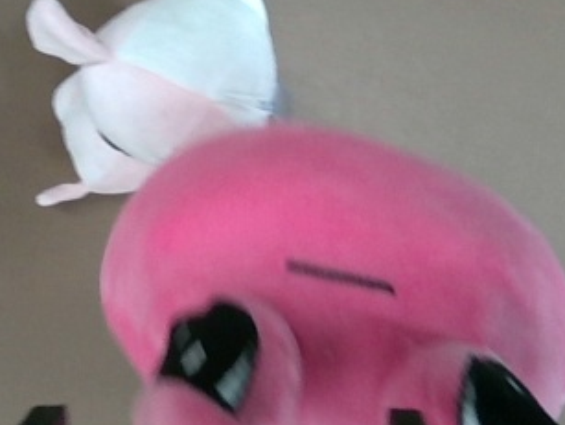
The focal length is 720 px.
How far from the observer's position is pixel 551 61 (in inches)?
23.87

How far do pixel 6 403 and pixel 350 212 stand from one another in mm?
387

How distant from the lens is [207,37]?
0.345m

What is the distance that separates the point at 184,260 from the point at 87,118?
0.232 metres

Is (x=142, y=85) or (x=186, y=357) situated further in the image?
(x=142, y=85)

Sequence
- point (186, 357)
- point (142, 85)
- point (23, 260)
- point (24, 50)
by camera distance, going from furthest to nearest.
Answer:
point (23, 260)
point (24, 50)
point (142, 85)
point (186, 357)

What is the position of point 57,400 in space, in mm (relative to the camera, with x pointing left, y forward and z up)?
(165, 524, -138)

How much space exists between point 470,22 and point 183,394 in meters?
0.461

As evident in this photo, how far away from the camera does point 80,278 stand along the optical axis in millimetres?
507

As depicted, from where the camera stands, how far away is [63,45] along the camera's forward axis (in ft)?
1.141

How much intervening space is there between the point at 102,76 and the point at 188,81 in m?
0.045

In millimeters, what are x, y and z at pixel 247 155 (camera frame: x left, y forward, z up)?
(12, 233, 19)

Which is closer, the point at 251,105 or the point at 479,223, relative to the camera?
the point at 479,223

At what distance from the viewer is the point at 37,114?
1.540ft

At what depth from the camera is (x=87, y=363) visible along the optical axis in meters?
0.525

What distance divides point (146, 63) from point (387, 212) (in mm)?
168

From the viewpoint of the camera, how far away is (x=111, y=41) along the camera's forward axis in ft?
1.137

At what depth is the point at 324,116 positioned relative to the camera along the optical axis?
545 mm

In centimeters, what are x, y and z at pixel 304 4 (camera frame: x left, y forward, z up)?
(-1.6, 51.7, 15.2)

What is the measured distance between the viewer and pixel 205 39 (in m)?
0.344

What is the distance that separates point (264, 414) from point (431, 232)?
0.074 metres

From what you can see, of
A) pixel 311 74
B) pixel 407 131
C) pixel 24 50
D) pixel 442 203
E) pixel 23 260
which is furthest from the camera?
pixel 407 131

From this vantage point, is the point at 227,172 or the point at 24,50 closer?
the point at 227,172
